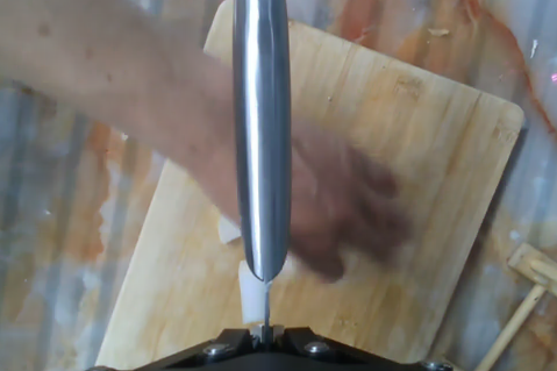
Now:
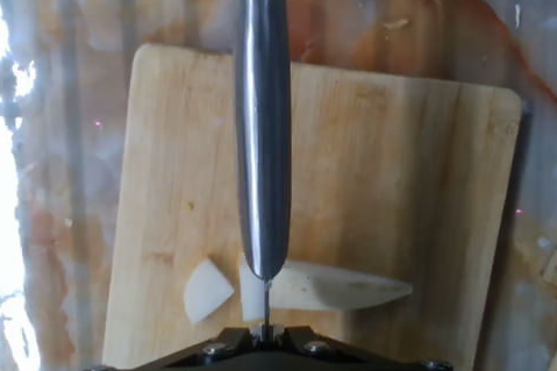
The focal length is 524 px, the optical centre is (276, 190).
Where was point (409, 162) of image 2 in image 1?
[427, 146]
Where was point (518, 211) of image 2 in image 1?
[500, 205]
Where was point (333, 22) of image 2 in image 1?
[388, 18]
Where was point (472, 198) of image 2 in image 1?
[470, 186]
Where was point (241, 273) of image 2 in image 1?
hidden
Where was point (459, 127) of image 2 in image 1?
[472, 126]
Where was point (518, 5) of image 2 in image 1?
[535, 40]
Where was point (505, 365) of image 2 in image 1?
[463, 330]
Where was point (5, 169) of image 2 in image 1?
hidden
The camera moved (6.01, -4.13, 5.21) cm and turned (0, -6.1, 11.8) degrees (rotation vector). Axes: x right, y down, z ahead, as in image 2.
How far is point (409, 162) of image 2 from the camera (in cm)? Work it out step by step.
Same point in image 1: (427, 146)
Lens distortion: small
Corrected for the turn = (427, 146) rotated by (0, 6.1, -11.8) degrees = (476, 107)
Shift in x = 476 - 409 = 67 px
Pixels from centre = 476 - 276 = 200 px
Depth = (focal length × move right - pixels from centre × move ahead) / shift = (524 × 6.01 - 200 × 5.21) / 67 = (3149.24 - 1042) / 67 = 2107.24 / 67 = 31.5 cm
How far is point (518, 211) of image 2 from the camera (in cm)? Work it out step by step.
Same point in image 1: (500, 205)
Lens distortion: small
Corrected for the turn = (500, 205) rotated by (0, 6.1, -11.8) degrees = (567, 151)
Shift in y = 151 - 211 = -60 px
Pixels from centre = 151 - 190 = -39 px
Depth = (focal length × move down - pixels from centre × move ahead) / shift = (524 × (-4.13) - (-39) × 5.21) / (-60) = (-2164.12 - (-203.19)) / (-60) = -1960.93 / (-60) = 32.7 cm
